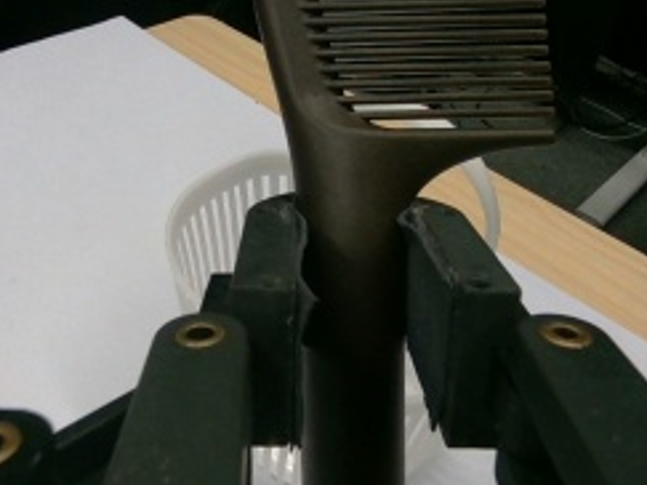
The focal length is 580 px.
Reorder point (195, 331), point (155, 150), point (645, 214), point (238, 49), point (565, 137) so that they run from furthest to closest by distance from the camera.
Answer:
point (565, 137) > point (645, 214) > point (238, 49) > point (155, 150) > point (195, 331)

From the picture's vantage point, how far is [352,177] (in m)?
0.09

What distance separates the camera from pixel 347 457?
0.10 metres

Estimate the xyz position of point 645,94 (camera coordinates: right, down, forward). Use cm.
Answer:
(96.0, -44.2, 172.9)

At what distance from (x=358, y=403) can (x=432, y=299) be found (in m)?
0.03

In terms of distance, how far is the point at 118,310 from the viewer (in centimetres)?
31.0

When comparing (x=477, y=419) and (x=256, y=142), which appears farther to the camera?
(x=256, y=142)

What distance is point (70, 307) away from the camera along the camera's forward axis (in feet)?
1.01

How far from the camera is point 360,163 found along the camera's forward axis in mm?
92

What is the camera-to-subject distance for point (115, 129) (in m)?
0.42

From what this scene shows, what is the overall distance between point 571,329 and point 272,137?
0.38 metres

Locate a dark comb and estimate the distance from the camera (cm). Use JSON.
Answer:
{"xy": [406, 51], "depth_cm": 9.5}

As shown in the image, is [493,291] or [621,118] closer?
[493,291]

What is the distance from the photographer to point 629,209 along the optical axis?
4.673 feet

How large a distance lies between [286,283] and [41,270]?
0.29 meters

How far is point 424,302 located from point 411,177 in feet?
0.07

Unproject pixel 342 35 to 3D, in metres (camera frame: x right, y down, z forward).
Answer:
(0.003, -0.034, 0.094)

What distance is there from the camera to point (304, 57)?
0.310 feet
